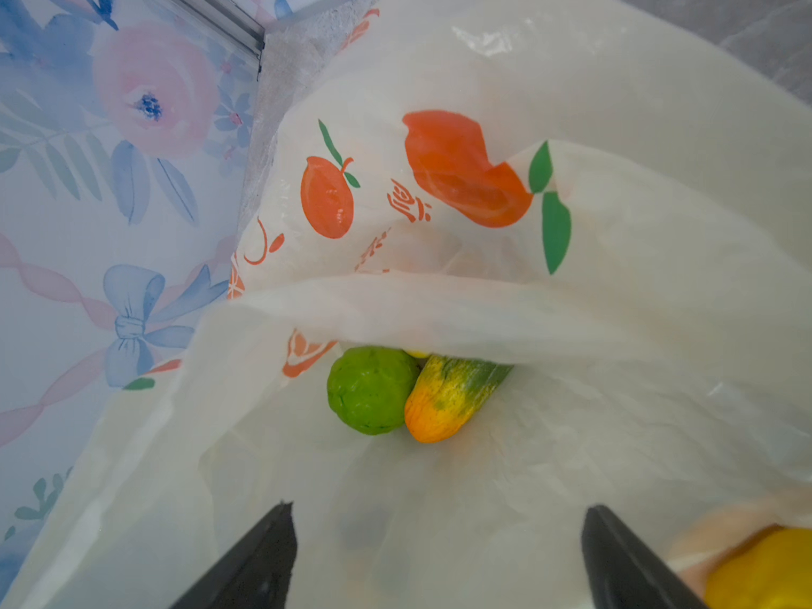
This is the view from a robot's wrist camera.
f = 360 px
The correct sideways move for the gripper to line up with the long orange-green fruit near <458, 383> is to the right.
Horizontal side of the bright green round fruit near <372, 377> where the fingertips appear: right
